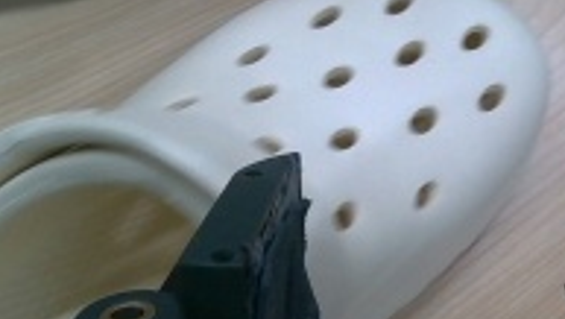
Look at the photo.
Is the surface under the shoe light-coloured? Yes, the surface under the shoe is light-coloured.
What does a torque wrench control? How tightly a fastener is turned
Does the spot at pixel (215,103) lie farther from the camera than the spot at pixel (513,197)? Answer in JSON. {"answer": false}
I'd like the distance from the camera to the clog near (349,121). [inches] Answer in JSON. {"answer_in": 6.4}
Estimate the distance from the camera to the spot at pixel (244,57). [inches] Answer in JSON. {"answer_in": 7.1}
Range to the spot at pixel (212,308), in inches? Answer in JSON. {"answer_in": 3.0}
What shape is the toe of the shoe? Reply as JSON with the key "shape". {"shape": "rounded"}
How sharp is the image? Slightly blurry, low resolution
